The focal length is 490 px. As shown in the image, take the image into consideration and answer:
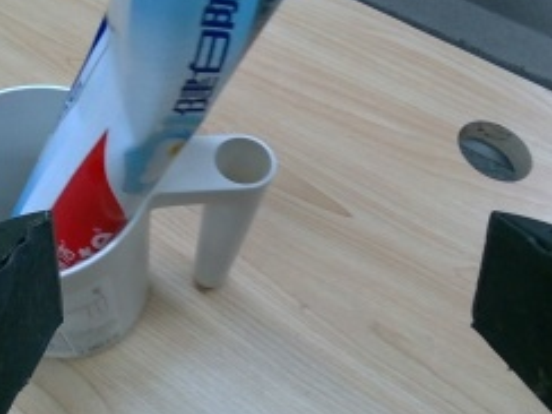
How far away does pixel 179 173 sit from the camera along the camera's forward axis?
156 mm

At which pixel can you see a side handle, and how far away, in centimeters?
(229, 173), 17.2 centimeters

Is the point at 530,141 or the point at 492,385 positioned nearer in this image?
the point at 492,385

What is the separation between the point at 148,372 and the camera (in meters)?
0.216

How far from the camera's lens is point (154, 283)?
238mm

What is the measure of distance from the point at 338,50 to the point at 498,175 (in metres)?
0.137

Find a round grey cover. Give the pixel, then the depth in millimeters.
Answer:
(496,150), 352 millimeters

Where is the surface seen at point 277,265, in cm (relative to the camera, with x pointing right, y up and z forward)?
(0.0, -3.0, 25.7)

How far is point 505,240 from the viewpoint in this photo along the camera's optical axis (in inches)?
3.53

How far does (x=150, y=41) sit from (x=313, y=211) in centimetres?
18.3

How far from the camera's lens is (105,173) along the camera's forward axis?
0.434ft

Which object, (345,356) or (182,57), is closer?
(182,57)

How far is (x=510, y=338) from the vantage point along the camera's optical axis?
0.295ft

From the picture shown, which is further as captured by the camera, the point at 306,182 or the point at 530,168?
the point at 530,168

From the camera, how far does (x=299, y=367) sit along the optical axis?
0.760 feet

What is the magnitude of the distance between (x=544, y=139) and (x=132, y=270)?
0.992ft

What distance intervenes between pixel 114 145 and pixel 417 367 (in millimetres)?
186

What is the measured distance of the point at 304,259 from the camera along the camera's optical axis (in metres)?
0.263

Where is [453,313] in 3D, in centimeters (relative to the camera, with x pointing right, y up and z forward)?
(9.1, -5.5, 26.4)

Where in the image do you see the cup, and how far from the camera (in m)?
[105, 302], 0.167 m
